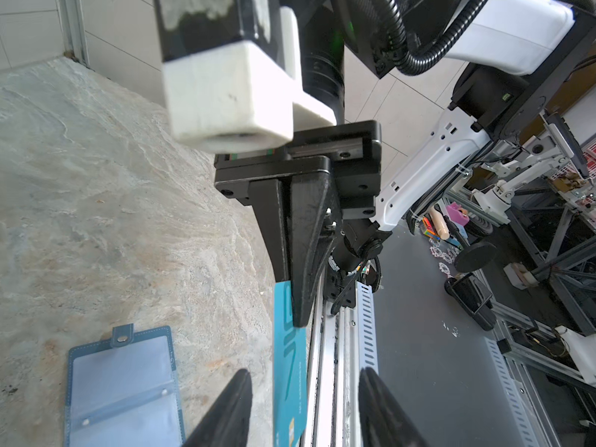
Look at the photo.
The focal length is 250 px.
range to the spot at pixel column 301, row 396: 5.7 in.
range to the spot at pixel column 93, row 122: 21.3 in.
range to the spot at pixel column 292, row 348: 5.4 in.
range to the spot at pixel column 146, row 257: 15.8 in.
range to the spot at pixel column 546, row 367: 24.5 in.
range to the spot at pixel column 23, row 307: 11.8 in.
